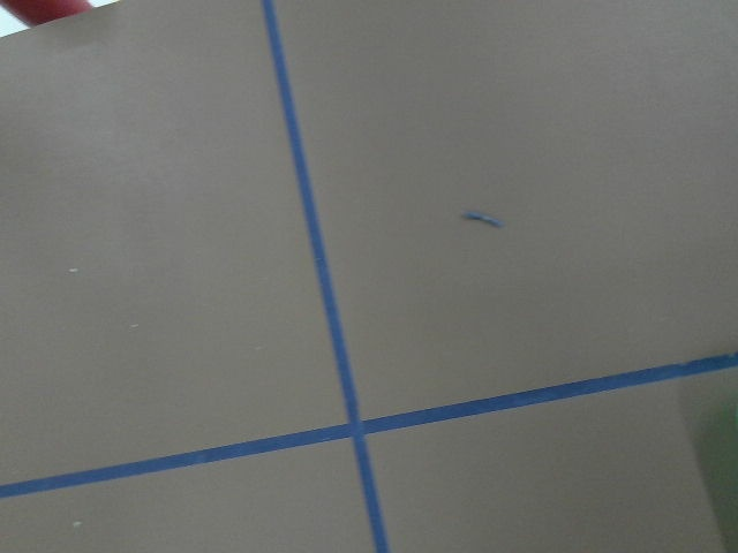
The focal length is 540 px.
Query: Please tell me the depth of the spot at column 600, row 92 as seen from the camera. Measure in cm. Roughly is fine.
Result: 40cm
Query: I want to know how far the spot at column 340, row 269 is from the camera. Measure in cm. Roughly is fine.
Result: 41cm
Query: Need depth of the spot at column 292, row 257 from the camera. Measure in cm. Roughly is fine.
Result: 42cm
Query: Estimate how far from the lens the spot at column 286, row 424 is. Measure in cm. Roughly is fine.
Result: 41cm
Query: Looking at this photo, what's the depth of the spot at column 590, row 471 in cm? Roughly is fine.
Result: 37cm
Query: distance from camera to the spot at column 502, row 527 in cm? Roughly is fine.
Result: 37cm
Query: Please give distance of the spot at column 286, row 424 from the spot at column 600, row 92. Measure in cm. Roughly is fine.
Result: 34cm
